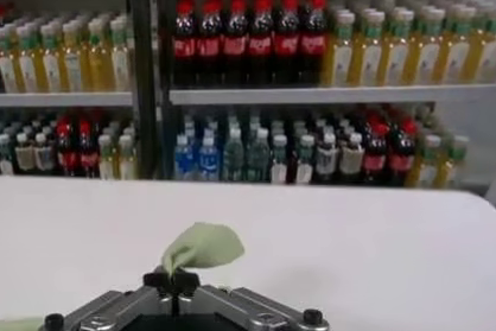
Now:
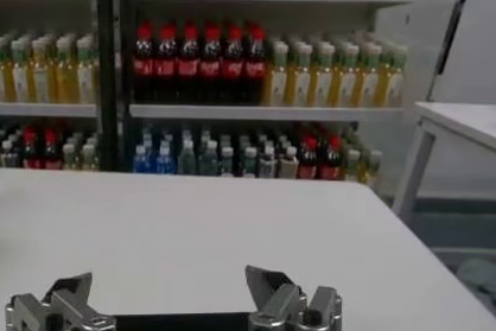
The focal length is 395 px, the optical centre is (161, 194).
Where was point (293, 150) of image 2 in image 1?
[358, 136]
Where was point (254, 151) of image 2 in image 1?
[311, 139]
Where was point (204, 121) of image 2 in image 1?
[253, 106]
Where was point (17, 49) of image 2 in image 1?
[47, 34]
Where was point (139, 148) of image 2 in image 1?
[180, 139]
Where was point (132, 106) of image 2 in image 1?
[172, 92]
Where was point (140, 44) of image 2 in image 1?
[180, 22]
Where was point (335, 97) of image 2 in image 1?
[411, 74]
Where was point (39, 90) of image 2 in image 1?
[72, 78]
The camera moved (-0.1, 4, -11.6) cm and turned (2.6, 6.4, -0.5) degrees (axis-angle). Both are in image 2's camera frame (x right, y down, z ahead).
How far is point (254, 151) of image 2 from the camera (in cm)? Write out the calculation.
In image 1: (311, 139)
Lens distortion: small
Corrected for the turn = (311, 139) rotated by (-2.6, -6.4, 0.5) degrees = (262, 160)
Disparity in y = 160 - 151 = 9 px, too small to triangulate
Depth ≈ 131.3 cm
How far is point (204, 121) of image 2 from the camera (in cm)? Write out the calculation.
In image 1: (253, 106)
Lens distortion: small
Corrected for the turn = (253, 106) rotated by (-2.6, -6.4, 0.5) degrees = (208, 127)
Disparity in y = 127 - 121 = 6 px, too small to triangulate
Depth ≈ 149.1 cm
